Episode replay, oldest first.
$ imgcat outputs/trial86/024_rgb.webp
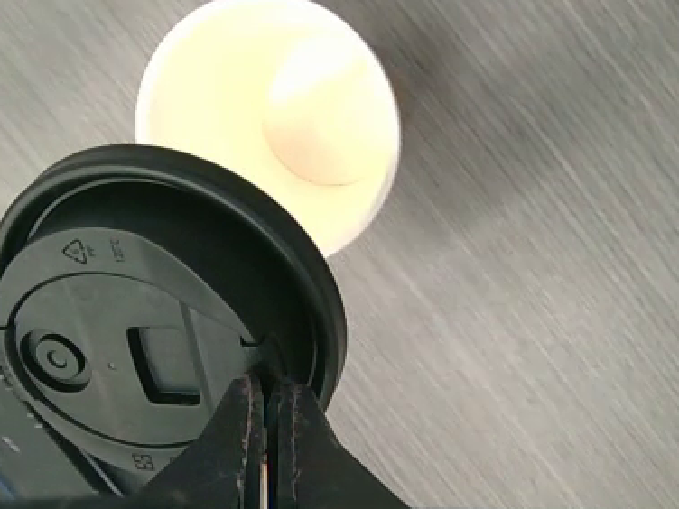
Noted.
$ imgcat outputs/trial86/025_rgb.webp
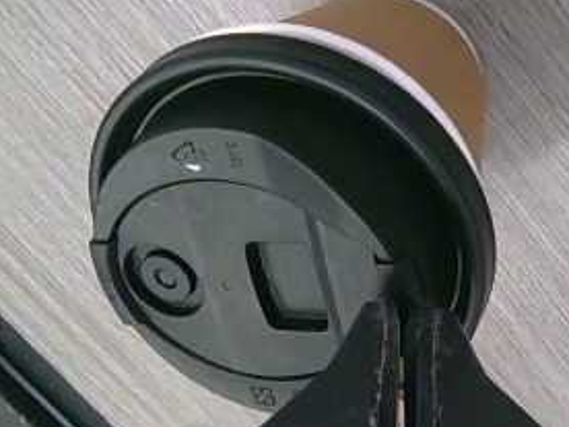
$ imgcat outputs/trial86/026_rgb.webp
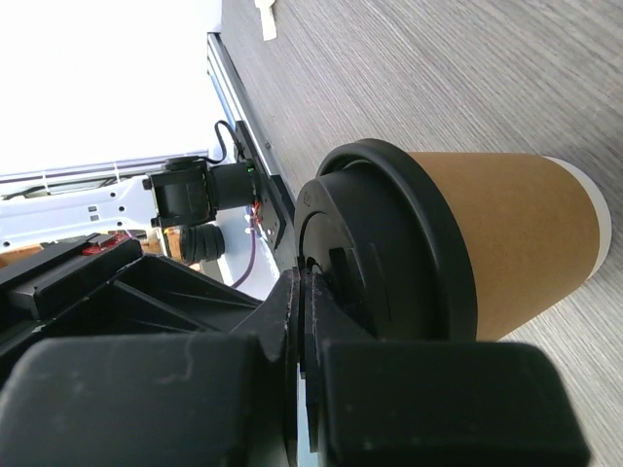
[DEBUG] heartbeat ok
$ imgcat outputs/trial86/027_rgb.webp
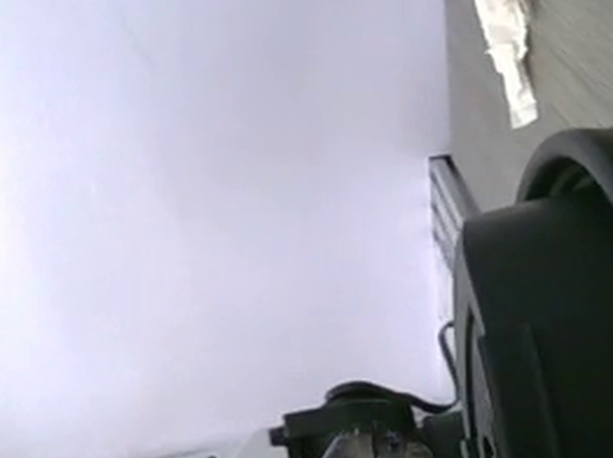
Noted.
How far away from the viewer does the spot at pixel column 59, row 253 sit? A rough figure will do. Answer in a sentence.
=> From where the picture was taken, the spot at pixel column 59, row 253 is about 80 cm away.
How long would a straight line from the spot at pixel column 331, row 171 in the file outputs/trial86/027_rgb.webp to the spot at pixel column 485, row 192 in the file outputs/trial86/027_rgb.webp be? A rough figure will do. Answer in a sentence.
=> The spot at pixel column 331, row 171 in the file outputs/trial86/027_rgb.webp and the spot at pixel column 485, row 192 in the file outputs/trial86/027_rgb.webp sit about 21 cm from each other.
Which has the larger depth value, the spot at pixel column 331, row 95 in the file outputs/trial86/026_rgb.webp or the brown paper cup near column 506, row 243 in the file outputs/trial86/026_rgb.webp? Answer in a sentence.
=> Given the spot at pixel column 331, row 95 in the file outputs/trial86/026_rgb.webp and the brown paper cup near column 506, row 243 in the file outputs/trial86/026_rgb.webp, the farther one from the lens is the spot at pixel column 331, row 95 in the file outputs/trial86/026_rgb.webp.
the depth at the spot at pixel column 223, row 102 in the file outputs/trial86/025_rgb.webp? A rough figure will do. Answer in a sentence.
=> As far as I can tell, the spot at pixel column 223, row 102 in the file outputs/trial86/025_rgb.webp is 15 cm from the camera.
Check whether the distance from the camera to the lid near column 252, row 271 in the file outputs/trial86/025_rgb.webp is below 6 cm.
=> no
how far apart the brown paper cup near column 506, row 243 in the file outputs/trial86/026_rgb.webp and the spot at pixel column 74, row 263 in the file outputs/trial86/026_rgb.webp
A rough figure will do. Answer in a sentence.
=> A string stretched from the brown paper cup near column 506, row 243 in the file outputs/trial86/026_rgb.webp to the spot at pixel column 74, row 263 in the file outputs/trial86/026_rgb.webp would measure 15 cm.
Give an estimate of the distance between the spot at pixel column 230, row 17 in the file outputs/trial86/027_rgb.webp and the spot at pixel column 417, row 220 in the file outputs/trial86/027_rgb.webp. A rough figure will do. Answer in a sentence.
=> The estimated distance from the spot at pixel column 417, row 220 in the file outputs/trial86/027_rgb.webp to the spot at pixel column 230, row 17 in the file outputs/trial86/027_rgb.webp is 24 cm.
